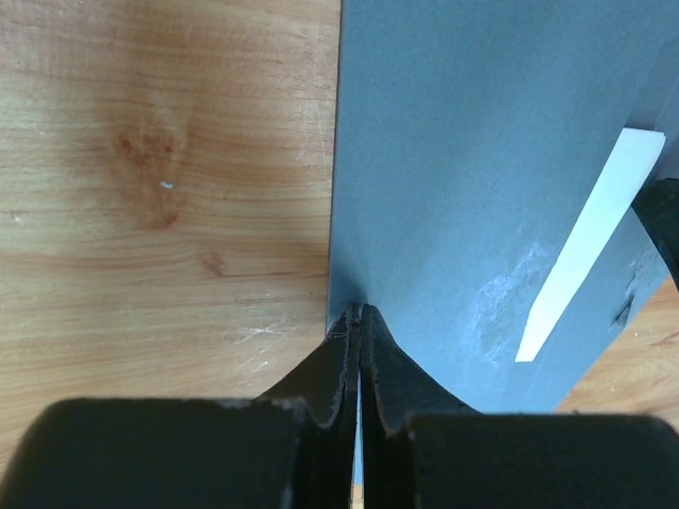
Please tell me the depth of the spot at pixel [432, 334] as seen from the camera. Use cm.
17.4 centimetres
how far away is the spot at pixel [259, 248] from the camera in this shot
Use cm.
12.6 centimetres
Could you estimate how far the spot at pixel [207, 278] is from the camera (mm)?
126 millimetres
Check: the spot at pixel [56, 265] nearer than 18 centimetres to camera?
Yep
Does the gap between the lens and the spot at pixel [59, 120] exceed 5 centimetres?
Yep
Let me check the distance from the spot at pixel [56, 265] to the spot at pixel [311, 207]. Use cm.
6.2 centimetres
